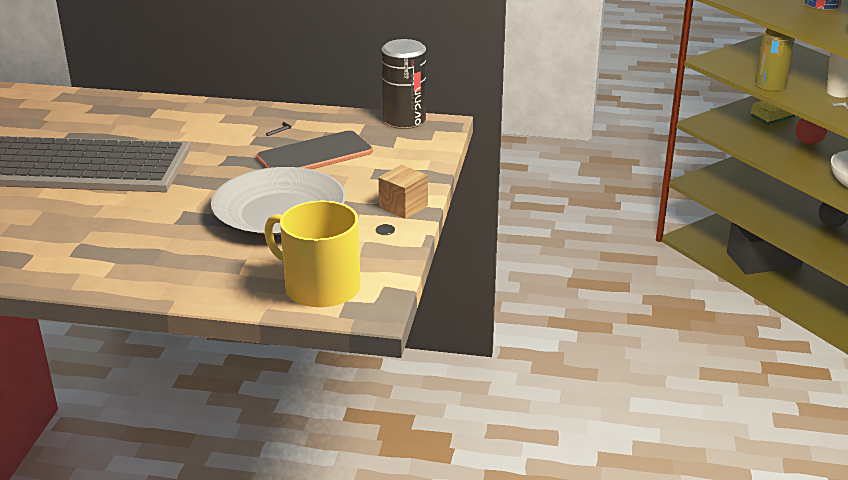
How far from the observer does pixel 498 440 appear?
2.173m

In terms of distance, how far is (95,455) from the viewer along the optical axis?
7.020 ft

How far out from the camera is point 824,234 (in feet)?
8.205

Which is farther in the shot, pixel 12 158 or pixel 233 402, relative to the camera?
pixel 233 402

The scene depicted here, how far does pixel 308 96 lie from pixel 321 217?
849 mm

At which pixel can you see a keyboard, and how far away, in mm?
(90, 163), 1583 mm

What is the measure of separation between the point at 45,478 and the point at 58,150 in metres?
0.764

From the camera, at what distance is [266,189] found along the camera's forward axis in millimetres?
1530

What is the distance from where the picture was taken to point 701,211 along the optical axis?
292.2 cm

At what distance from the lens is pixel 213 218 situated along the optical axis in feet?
4.854

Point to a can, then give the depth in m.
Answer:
(404,83), 1.662 m

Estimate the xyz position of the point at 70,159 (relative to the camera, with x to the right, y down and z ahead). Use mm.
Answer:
(-500, -114, 1587)

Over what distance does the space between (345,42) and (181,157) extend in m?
0.573

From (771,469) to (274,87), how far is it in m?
1.186

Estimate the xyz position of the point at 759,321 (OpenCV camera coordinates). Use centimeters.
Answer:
(75.0, 18.2, 250.6)

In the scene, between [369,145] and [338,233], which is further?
[369,145]

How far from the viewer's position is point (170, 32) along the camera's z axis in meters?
2.129

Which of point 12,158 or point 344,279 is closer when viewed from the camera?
point 344,279

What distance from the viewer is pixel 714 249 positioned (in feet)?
8.998
